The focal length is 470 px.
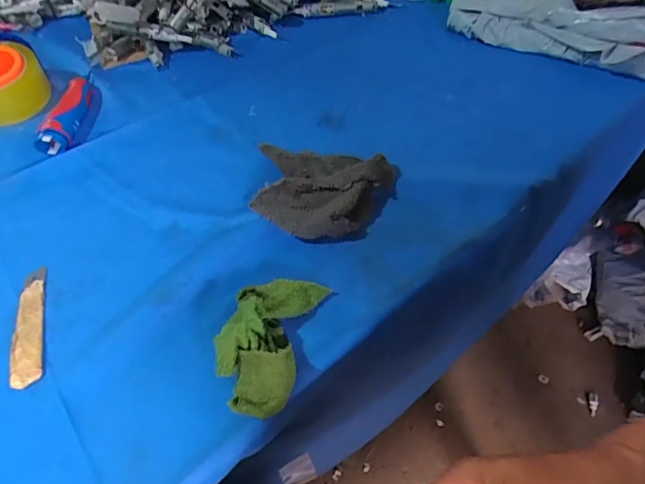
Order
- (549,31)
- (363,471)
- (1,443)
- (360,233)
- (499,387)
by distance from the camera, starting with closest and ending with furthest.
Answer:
1. (1,443)
2. (360,233)
3. (549,31)
4. (363,471)
5. (499,387)

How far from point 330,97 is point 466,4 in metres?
0.239

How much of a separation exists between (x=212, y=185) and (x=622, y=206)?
952 millimetres

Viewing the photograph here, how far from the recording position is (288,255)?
0.420m

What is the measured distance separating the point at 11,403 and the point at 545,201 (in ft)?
1.690

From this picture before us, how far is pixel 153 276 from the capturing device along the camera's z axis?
0.411 m

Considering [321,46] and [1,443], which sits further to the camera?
[321,46]

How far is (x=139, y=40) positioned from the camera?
65.7 cm

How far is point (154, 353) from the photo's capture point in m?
0.368

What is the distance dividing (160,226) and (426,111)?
1.045 feet

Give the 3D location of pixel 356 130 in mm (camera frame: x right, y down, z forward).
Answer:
(38, -126, 526)

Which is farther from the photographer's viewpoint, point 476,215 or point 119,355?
point 476,215

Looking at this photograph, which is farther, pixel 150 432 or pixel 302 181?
pixel 302 181

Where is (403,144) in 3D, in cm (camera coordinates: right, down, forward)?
(8.5, -10.3, 49.5)

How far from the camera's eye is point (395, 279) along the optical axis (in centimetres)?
40.1

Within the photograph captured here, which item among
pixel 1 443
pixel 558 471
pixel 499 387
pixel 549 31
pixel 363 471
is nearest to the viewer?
pixel 558 471

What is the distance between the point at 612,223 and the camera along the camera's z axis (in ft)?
3.361

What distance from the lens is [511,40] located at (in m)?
0.605

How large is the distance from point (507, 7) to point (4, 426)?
0.702 meters

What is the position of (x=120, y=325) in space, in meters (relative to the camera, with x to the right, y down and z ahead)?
(-0.166, 0.069, 0.384)

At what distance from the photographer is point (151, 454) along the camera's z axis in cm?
32.7

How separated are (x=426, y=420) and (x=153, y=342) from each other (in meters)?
0.717

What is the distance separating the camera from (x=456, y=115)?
528 mm
